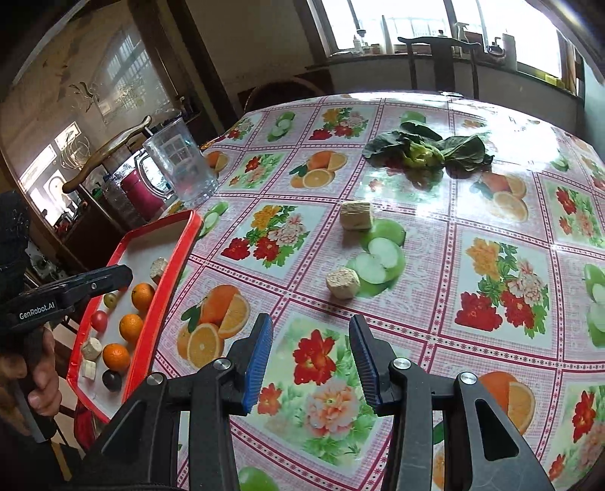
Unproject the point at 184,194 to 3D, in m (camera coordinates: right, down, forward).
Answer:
(-0.215, -0.115, 0.354)

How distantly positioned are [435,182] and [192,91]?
1.673m

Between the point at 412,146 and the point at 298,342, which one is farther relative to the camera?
the point at 412,146

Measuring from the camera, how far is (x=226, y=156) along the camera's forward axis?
0.419 meters

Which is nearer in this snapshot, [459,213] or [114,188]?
[459,213]

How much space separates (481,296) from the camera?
146 mm

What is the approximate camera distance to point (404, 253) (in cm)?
19.3

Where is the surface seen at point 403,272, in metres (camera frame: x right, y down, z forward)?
(0.079, 0.011, 0.182)

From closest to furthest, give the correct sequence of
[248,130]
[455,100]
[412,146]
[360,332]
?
[360,332] → [412,146] → [455,100] → [248,130]

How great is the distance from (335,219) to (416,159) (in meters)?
0.128

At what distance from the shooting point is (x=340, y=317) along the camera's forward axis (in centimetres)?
17.5

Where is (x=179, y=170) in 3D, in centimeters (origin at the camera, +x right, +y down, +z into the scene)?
(-21.2, -14.8, 32.2)

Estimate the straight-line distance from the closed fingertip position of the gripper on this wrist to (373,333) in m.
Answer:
0.058

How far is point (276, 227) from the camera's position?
26.2 centimetres

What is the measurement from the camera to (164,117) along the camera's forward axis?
1026mm

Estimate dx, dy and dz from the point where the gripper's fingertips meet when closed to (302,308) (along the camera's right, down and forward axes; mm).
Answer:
(-6, 3, 60)

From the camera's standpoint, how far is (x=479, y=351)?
123 millimetres

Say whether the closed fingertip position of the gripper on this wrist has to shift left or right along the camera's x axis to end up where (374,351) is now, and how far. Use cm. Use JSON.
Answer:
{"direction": "right", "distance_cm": 2.6}

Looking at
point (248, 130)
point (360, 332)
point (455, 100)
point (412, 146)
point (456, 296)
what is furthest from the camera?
point (248, 130)

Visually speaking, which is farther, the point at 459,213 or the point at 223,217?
the point at 223,217

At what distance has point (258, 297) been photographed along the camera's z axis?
0.682ft

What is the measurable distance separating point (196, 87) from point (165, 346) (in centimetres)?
171.5

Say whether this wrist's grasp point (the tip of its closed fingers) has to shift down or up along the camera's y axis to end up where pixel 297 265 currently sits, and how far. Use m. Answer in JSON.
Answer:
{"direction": "up", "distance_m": 0.032}

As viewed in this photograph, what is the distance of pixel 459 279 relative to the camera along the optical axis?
0.529 feet

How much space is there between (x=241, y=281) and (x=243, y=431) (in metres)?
0.141

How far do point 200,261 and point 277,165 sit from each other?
198mm

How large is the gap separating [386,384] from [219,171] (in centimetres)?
45.6
